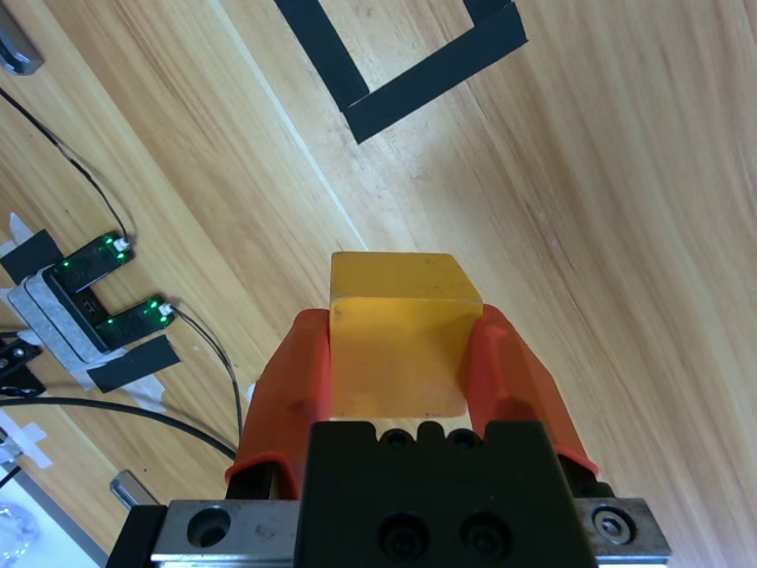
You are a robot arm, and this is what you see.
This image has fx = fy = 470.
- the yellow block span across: 1.5 in.
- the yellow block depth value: 4.9 in.
